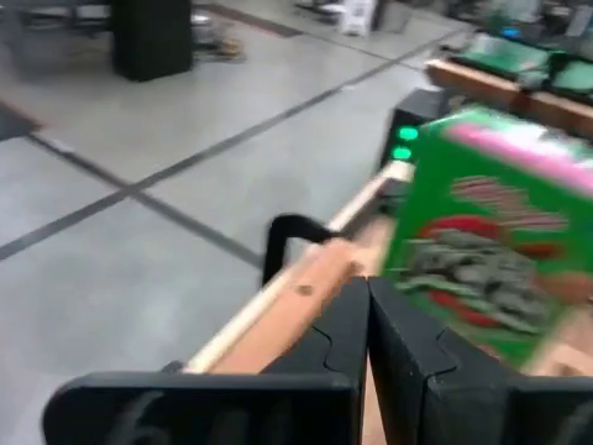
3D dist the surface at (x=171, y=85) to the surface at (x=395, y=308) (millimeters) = 3323
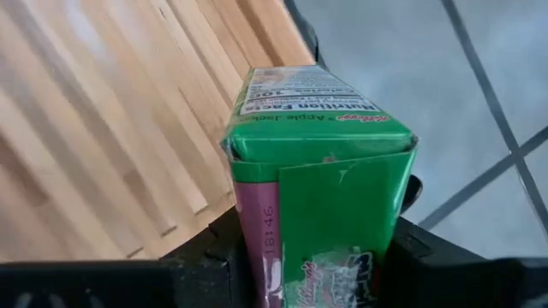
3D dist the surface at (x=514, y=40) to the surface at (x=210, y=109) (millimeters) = 2096
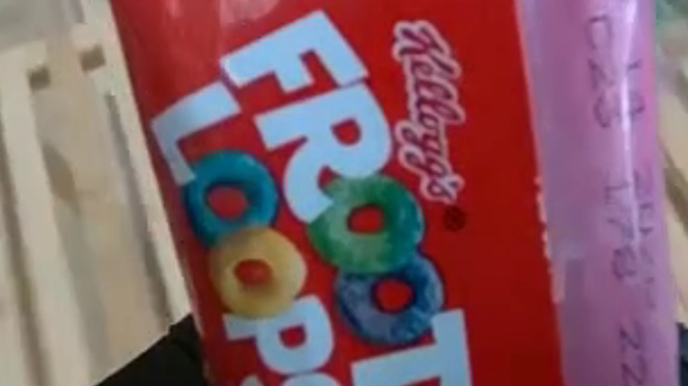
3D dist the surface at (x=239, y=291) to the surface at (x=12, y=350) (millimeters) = 286
